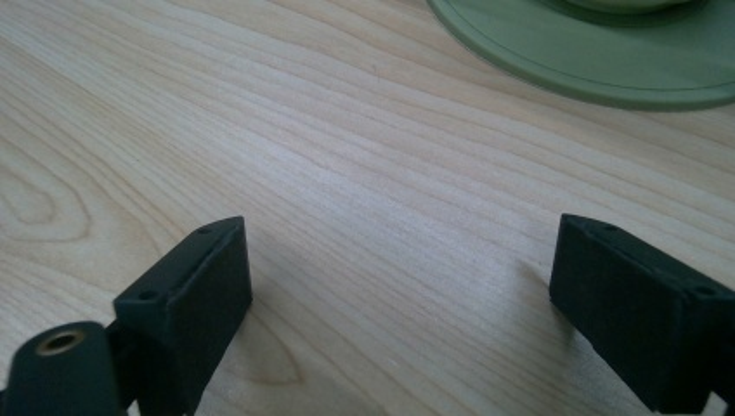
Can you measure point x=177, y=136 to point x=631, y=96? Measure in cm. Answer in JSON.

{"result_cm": 15.8}

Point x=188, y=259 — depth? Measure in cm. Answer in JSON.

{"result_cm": 6.7}

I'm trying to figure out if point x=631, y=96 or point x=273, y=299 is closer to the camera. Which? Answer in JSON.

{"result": "point x=273, y=299"}

